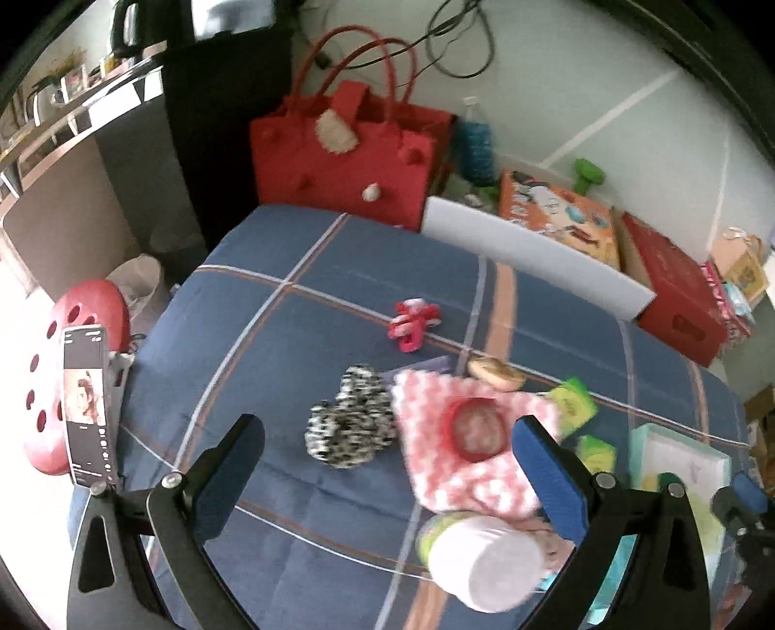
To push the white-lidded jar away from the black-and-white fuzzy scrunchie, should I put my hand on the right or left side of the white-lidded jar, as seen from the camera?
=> left
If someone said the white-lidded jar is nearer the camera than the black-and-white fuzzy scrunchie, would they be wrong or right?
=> right
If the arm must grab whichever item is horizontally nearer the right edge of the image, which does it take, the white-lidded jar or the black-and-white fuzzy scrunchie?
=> the white-lidded jar
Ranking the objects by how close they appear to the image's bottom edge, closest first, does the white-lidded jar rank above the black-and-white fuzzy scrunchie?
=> yes
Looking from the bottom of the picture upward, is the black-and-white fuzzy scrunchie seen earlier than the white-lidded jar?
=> no
